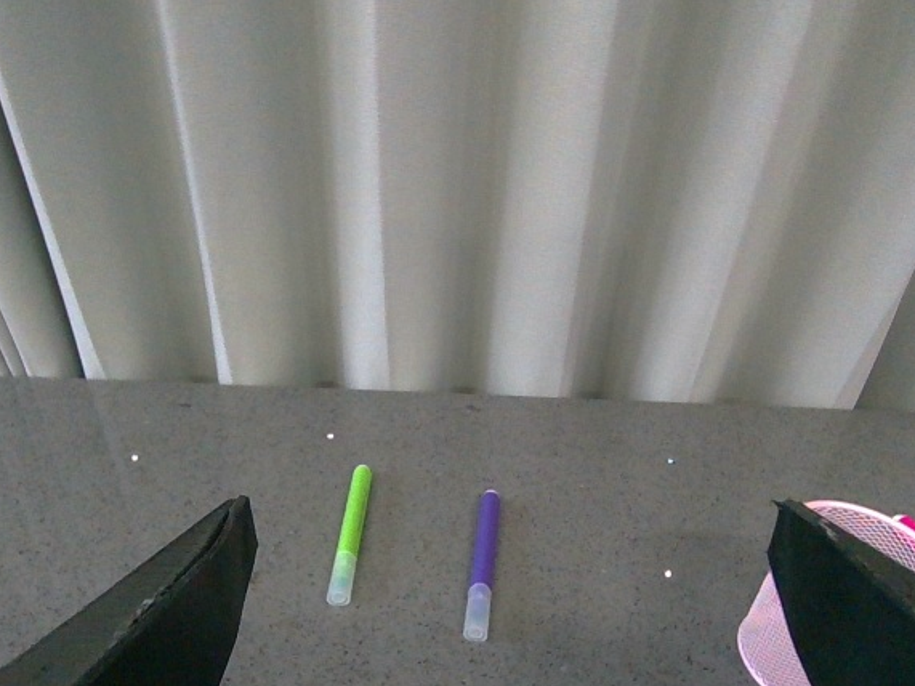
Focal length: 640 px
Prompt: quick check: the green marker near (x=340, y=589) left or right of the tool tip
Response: Left

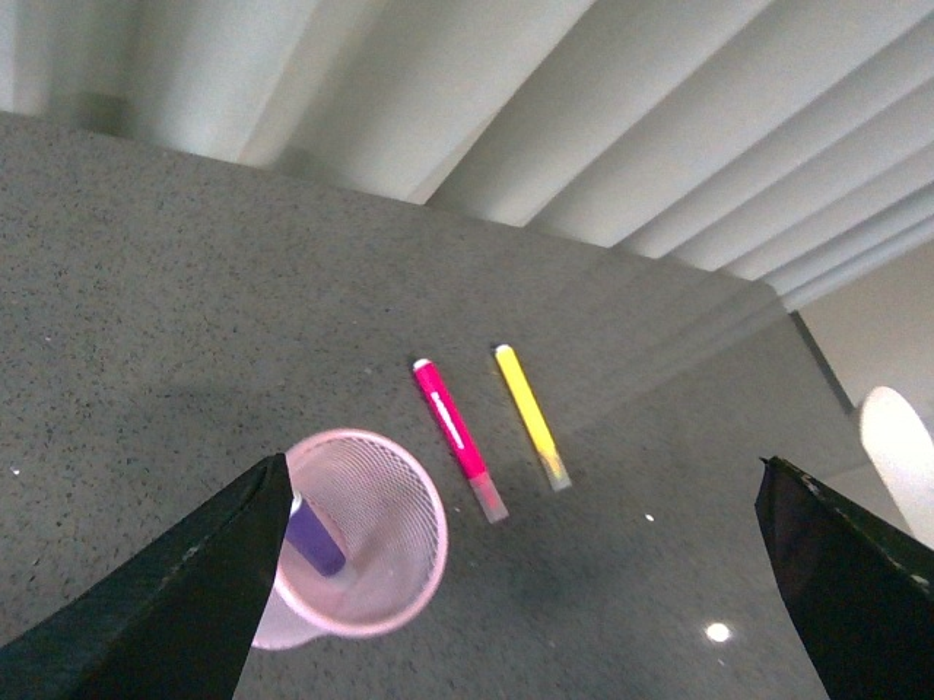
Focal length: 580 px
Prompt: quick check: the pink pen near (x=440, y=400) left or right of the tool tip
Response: Left

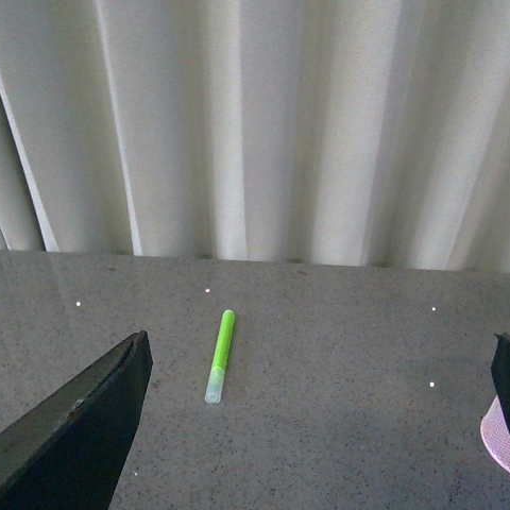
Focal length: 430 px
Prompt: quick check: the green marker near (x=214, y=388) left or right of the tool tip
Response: Left

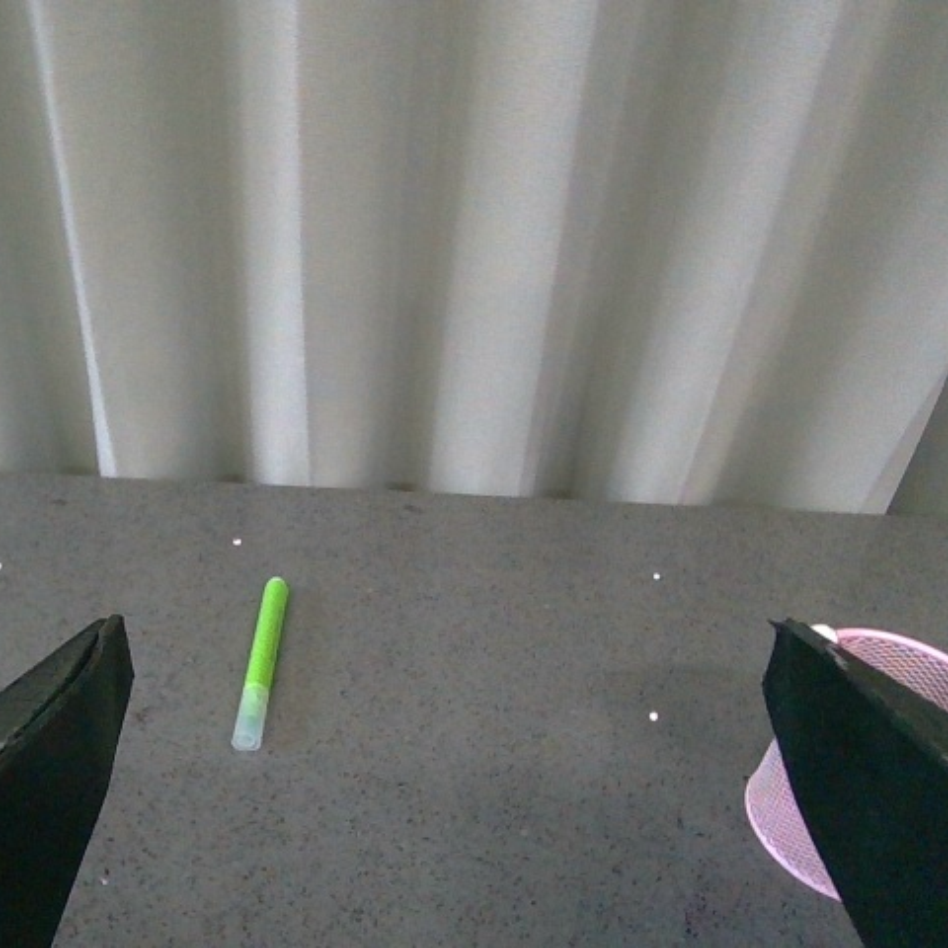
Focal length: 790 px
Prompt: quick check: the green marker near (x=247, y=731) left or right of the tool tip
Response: Left

